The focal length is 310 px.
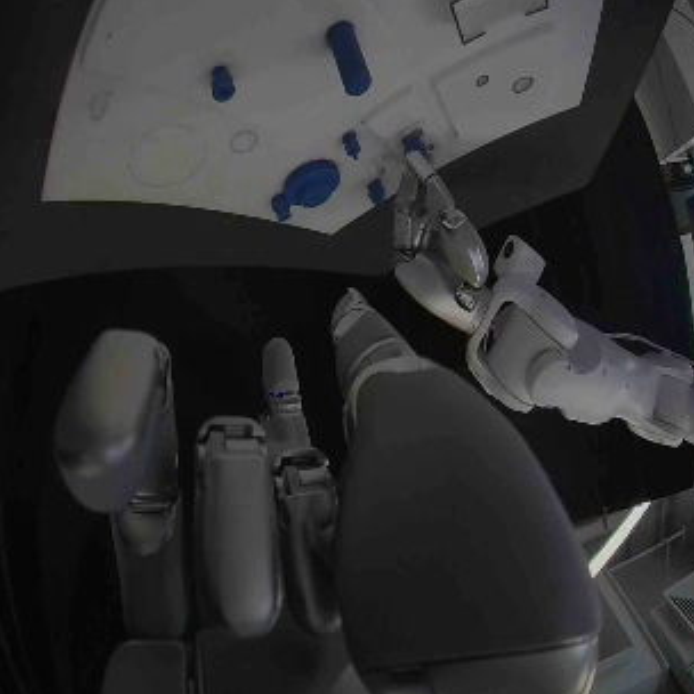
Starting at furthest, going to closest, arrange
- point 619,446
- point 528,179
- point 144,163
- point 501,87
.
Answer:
point 619,446, point 528,179, point 501,87, point 144,163

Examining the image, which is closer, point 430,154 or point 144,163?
point 144,163

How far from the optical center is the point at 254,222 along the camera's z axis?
37.2cm

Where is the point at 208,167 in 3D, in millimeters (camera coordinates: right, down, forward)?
(-119, -129, 242)

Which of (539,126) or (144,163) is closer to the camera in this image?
(144,163)

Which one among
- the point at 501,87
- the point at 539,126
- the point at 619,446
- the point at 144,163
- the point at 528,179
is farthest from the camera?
the point at 619,446

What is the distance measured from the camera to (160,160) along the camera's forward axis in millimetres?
205

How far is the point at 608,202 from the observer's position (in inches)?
39.15

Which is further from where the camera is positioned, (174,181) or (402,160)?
(402,160)

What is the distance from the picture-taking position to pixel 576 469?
101.2cm

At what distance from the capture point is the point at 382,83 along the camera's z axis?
0.733 feet

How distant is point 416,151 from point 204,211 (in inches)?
8.83

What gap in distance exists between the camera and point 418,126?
0.281 m

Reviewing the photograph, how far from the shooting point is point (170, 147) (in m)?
0.199

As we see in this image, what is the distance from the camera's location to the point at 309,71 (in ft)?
0.595

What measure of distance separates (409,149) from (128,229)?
290mm

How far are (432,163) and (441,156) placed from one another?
0.048 feet

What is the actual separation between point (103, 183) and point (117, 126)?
0.177 ft

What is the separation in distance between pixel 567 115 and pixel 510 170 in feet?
0.456

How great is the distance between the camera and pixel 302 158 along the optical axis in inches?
11.26

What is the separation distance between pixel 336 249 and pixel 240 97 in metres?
0.401

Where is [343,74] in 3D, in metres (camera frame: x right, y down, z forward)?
(-0.003, -0.126, 0.154)

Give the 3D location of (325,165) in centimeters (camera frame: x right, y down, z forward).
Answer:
(-2.2, -15.0, 29.9)
